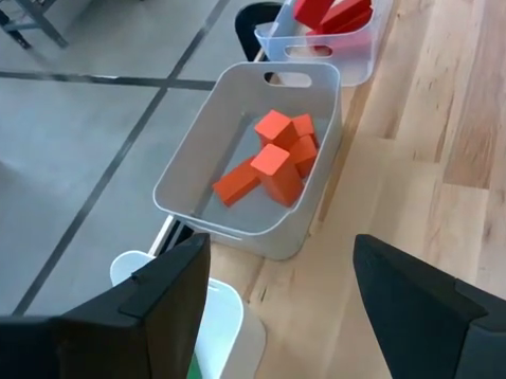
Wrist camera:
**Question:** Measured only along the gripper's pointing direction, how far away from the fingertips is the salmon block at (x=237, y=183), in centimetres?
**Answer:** 26.5cm

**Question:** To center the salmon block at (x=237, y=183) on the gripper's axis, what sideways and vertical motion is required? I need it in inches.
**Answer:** left by 1.3in, then down by 2.6in

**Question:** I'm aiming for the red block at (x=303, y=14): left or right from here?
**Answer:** right

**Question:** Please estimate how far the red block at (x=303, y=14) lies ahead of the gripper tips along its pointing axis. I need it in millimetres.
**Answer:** 340mm

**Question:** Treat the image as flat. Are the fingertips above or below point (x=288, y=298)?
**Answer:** above

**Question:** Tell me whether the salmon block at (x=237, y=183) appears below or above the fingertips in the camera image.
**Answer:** above

